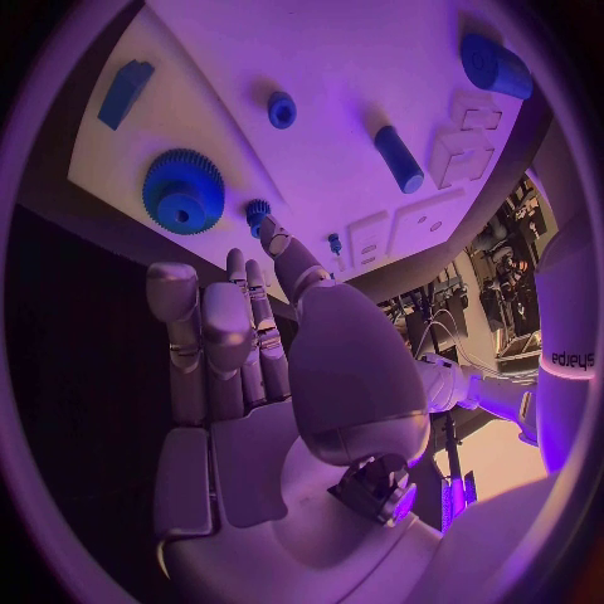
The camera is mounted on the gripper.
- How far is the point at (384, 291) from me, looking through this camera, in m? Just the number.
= 0.524
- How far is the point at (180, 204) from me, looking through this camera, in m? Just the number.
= 0.088
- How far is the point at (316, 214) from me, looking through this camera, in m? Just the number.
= 0.163
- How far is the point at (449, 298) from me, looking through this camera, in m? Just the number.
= 1.183
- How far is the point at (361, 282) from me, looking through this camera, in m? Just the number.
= 0.386
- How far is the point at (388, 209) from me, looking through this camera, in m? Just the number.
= 0.172
